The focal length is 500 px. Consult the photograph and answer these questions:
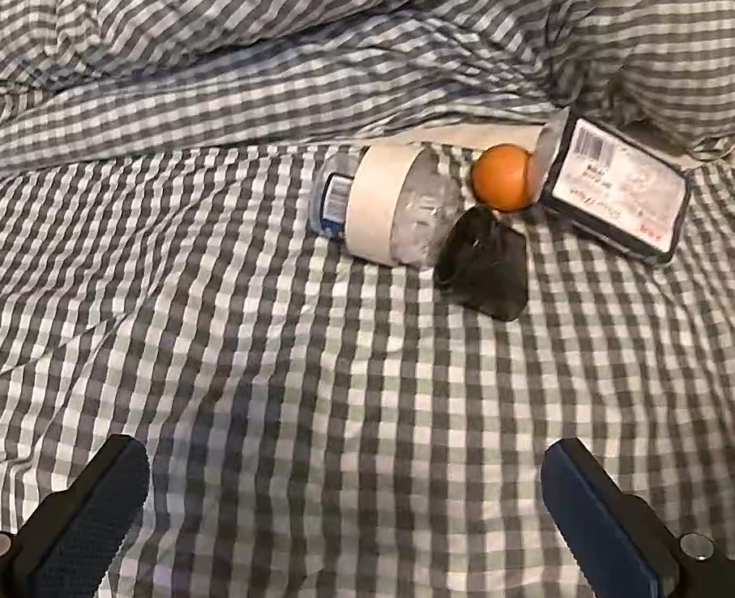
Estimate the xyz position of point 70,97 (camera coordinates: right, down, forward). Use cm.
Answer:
(-30.3, -20.8, 41.7)

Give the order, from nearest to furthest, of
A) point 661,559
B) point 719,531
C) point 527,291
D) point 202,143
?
point 661,559, point 719,531, point 527,291, point 202,143

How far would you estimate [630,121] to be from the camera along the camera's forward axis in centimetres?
47.0

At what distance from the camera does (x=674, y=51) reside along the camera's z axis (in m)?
0.343

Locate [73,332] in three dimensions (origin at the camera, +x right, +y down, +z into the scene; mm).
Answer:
(-204, 23, 304)

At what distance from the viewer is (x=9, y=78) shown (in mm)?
394

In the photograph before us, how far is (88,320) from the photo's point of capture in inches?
12.11

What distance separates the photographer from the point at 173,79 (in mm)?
412

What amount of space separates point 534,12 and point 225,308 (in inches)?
14.86

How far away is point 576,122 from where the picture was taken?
1.102 feet

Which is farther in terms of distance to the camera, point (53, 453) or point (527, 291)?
point (527, 291)

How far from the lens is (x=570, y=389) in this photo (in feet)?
0.918

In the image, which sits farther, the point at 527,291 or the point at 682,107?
the point at 682,107

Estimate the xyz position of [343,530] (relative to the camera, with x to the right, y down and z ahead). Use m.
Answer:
(-0.011, 0.114, 0.228)

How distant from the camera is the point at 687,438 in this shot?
252 mm

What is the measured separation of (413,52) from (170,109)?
23.2 centimetres

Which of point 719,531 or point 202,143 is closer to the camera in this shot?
point 719,531

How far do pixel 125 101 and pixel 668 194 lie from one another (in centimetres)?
47.6

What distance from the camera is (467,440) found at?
262 mm

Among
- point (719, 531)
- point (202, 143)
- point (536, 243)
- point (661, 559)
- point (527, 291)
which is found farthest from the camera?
point (202, 143)

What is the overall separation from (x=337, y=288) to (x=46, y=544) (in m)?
0.275

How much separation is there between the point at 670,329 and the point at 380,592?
0.845ft

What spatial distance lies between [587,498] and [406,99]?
0.442m
